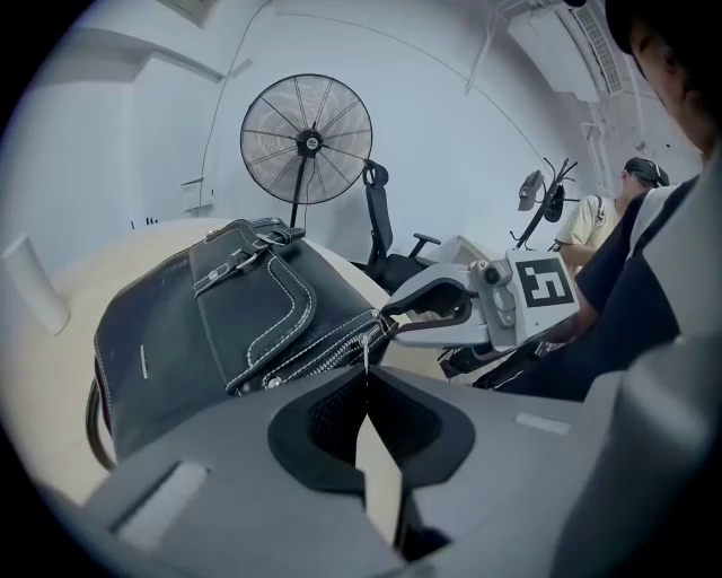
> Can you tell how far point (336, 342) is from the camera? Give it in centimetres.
12.5
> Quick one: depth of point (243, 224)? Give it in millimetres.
176
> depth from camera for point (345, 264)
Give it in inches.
18.1
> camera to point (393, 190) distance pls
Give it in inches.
53.5
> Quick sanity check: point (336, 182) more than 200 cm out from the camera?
No
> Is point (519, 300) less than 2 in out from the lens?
No
